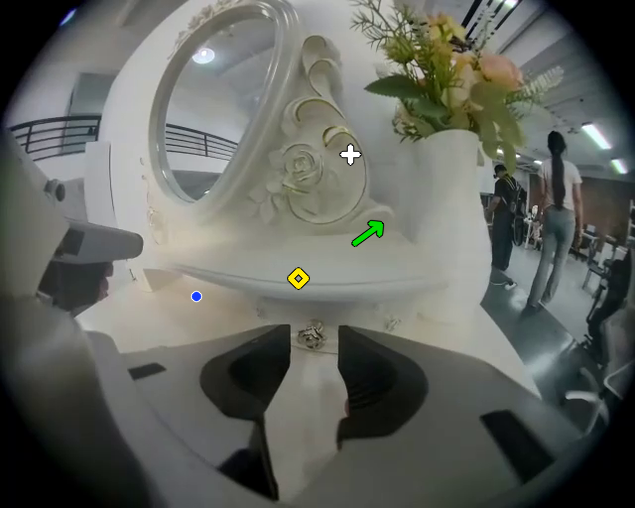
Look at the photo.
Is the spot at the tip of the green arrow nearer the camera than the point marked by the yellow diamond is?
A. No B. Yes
A

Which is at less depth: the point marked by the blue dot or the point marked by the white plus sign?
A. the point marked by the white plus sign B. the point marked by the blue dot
A

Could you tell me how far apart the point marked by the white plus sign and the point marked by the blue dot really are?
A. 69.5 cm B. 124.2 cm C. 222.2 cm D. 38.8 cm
D

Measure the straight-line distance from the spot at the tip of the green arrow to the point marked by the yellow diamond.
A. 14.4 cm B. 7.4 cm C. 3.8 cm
A

